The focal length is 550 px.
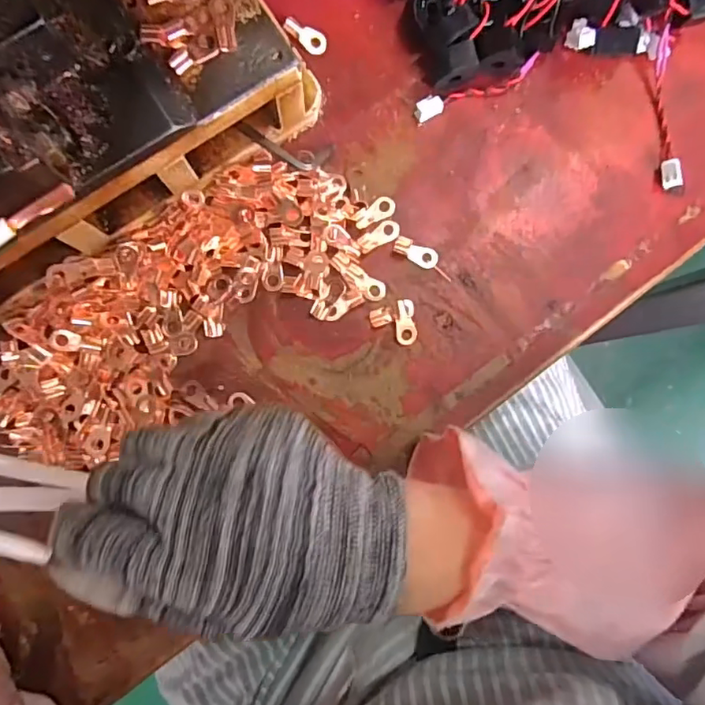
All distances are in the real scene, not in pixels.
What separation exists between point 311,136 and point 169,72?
89 mm

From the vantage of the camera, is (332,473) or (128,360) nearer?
(332,473)

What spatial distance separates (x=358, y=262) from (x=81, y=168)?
14.3 cm

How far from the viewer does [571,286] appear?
318 millimetres

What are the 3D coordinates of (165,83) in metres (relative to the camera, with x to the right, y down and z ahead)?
(-0.084, -0.120, 0.245)

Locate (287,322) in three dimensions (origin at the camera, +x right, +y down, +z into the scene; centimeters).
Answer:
(-3.6, -1.7, 30.6)

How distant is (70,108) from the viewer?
0.238 meters

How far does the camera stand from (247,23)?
0.251 m

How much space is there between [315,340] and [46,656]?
0.727 feet

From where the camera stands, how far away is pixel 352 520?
0.206 m

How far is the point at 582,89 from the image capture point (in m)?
0.323

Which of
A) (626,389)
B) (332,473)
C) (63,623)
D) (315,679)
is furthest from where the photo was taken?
(626,389)

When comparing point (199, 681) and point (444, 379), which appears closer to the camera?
point (444, 379)

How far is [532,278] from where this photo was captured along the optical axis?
0.316 metres

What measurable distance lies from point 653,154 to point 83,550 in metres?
0.349

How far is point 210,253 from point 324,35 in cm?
14.4

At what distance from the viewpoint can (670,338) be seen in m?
0.980

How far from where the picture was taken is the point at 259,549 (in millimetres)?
175

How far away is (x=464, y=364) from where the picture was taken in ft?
1.018

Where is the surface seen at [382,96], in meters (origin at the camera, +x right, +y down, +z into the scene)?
(0.018, -0.149, 0.318)

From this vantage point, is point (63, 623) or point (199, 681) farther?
point (199, 681)

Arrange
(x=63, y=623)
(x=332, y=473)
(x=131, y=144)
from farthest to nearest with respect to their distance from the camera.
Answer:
1. (x=63, y=623)
2. (x=131, y=144)
3. (x=332, y=473)

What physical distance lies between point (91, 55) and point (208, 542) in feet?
0.697
